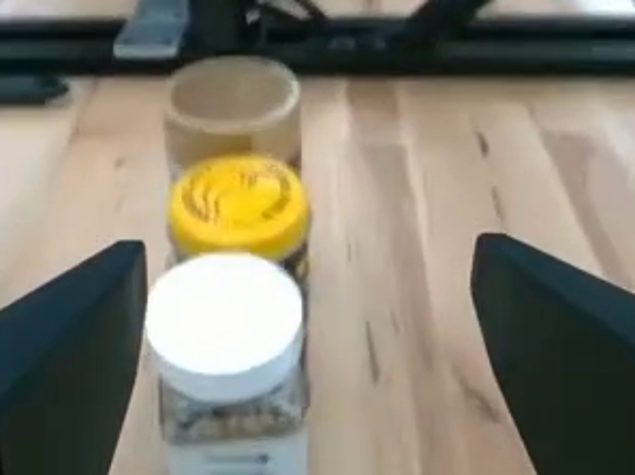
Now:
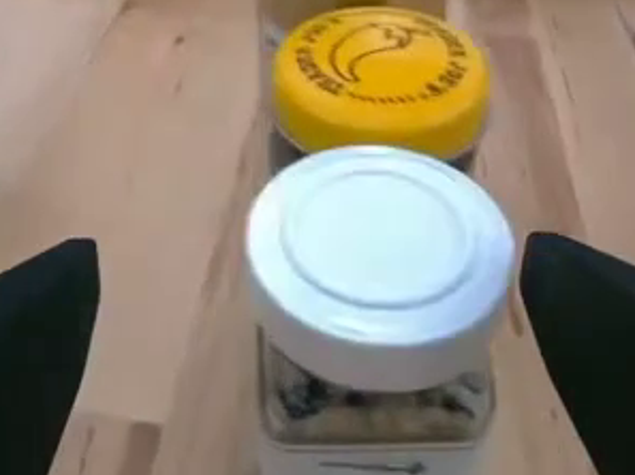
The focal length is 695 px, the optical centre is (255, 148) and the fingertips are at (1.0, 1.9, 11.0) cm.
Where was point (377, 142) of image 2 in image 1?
[230, 251]
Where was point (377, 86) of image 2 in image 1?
[231, 215]
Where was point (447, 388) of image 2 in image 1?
[273, 401]
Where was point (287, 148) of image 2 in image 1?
[179, 256]
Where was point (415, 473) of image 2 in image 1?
[264, 460]
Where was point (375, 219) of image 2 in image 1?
[223, 300]
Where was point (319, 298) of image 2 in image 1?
[187, 350]
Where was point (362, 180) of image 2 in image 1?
[215, 276]
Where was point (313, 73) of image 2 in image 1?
[192, 207]
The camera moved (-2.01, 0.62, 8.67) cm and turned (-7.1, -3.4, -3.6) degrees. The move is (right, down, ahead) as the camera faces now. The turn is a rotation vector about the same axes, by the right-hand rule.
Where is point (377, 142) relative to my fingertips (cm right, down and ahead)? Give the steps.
Match in image 1: (230, 251)
Lens distortion: small
Corrected for the turn = (230, 251) rotated by (7.1, 3.4, 3.6) degrees = (268, 164)
Parallax in x = 268 − 377 = -109 px
Pixels from centre = 268 − 255 = 13 px
Depth = (focal length × move right − pixels from centre × move ahead) ÷ parallax = (695 × (-2.01) − 13 × 8.67) ÷ (-109) = (-1396.95 − 112.71) ÷ (-109) = -1509.66 ÷ (-109) = 13.9 cm
Right of the camera = (x − centre x) × depth ÷ focal length = (377 − 255) × 13.9 ÷ 695 = 2.4 cm
Down from the camera = (y − centre y) × depth ÷ focal length = (142 − 148) × 13.9 ÷ 695 = -0.1 cm
Offset = (right, down, depth) − fingertips = (2.4, -0.1, 13.9) − (1.0, 1.9, 11.0) = (1.4, -2.0, 2.9) cm
If I closed now, would that point be between the fingertips? no
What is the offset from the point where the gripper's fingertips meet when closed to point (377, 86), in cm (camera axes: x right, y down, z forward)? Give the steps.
Match in image 1: (231, 215)
Lens distortion: small
Corrected for the turn = (231, 215) rotated by (7.1, 3.4, 3.6) degrees = (271, 128)
Parallax in x = 271 − 377 = -106 px
Pixels from centre = 271 − 255 = 16 px
Depth = (focal length × move right − pixels from centre × move ahead) ÷ parallax = (695 × (-2.01) − 16 × 8.67) ÷ (-106) = (-1396.95 − 138.72) ÷ (-106) = -1535.67 ÷ (-106) = 14.5 cm
Right of the camera = (x − centre x) × depth ÷ focal length = (377 − 255) × 14.5 ÷ 695 = 2.5 cm
Down from the camera = (y − centre y) × depth ÷ focal length = (86 − 148) × 14.5 ÷ 695 = -1.3 cm
Offset = (right, down, depth) − fingertips = (2.5, -1.3, 14.5) − (1.0, 1.9, 11.0) = (1.5, -3.2, 3.5) cm
If I closed now, would that point be between the fingertips? no
